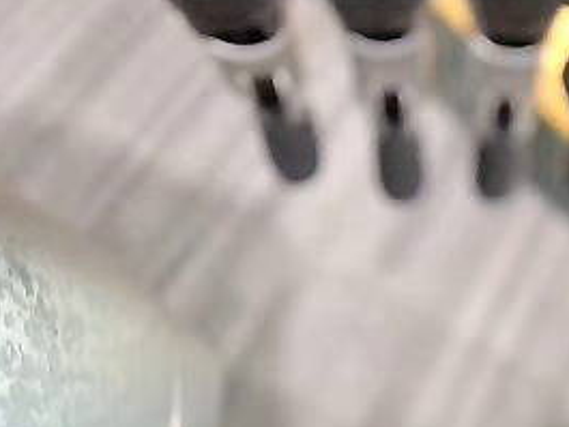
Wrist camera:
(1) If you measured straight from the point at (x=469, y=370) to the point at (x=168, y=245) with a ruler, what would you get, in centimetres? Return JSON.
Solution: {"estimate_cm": 29.6}
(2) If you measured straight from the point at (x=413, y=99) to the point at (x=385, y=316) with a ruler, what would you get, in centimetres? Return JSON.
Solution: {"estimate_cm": 43.7}
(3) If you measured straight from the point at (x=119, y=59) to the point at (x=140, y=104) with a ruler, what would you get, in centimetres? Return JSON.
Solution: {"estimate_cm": 3.7}
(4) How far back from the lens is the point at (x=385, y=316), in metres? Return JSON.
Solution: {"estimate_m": 0.585}
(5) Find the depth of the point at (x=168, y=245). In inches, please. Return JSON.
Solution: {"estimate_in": 21.7}
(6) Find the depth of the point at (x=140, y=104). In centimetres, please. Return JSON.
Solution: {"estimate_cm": 57.5}
